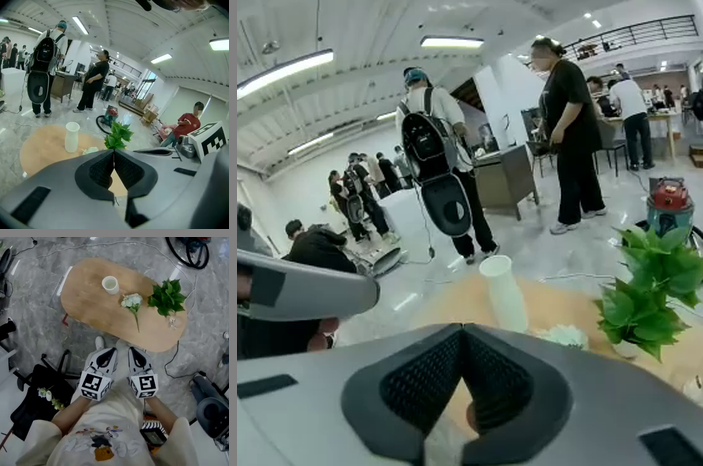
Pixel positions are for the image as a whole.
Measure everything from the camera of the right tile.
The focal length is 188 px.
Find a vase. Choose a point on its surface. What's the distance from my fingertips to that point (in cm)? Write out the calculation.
Where the fingertips would meet: pixel (453, 321), depth ≈ 10.7 cm
Vase: pixel (503, 293), depth ≈ 44.8 cm
Forward = object depth - fingertip depth = 44.8 - 10.7 = 34.1 cm
Right of the fingertips ≈ 10.1 cm
Down from the fingertips ≈ 9.8 cm
Distance = √(forward² + right² + down²) = √(34.1² + 10.1² + 9.8²) = 36.9 cm
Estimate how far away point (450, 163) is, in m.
1.241
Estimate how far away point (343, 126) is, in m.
4.073
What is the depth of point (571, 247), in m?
1.411
